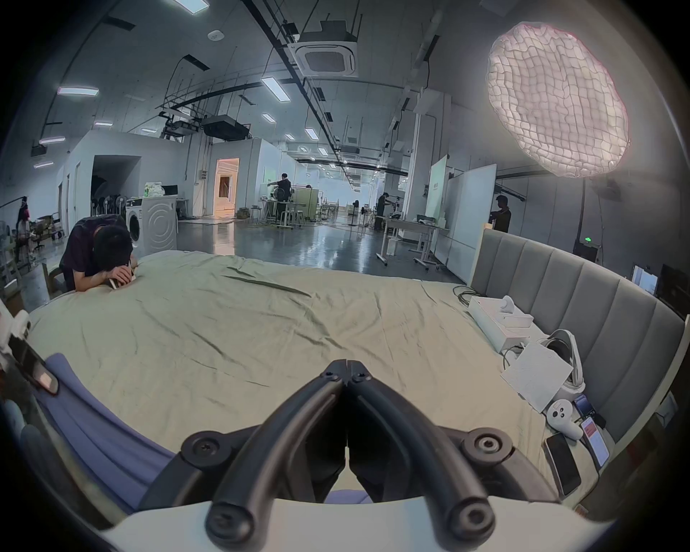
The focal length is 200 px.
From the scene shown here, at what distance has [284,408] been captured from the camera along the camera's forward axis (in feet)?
0.208

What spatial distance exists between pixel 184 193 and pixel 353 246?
20.880 feet

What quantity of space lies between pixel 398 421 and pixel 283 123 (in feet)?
27.334

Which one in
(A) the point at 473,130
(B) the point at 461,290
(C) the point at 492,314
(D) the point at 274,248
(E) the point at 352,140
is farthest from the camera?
(E) the point at 352,140

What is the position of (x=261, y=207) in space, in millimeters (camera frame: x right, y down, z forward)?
(-2848, -2322, 6343)

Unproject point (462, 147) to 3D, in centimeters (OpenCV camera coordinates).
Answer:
(389.6, -428.8, 519.0)

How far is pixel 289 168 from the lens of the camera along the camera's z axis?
21.895 feet

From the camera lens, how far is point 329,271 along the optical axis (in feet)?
3.305

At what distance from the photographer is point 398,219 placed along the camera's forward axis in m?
3.023

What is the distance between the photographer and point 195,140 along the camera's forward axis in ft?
15.918

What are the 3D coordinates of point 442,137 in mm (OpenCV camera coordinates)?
(2934, -4170, 4758)

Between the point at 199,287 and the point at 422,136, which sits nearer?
the point at 199,287

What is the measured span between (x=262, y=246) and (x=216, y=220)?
11.974 ft

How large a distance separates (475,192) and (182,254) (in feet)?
11.492

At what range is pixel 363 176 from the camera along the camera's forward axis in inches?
259.08

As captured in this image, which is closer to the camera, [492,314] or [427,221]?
[492,314]

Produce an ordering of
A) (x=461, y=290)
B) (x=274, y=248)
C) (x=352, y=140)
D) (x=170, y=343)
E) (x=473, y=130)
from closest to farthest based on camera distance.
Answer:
(x=170, y=343)
(x=461, y=290)
(x=274, y=248)
(x=473, y=130)
(x=352, y=140)

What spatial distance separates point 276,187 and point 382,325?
23.615 ft

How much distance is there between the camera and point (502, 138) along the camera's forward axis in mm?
4661

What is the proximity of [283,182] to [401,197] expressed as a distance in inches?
158.11

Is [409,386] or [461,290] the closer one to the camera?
[409,386]

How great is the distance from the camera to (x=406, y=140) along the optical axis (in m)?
5.809

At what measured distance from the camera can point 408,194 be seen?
5.488 meters
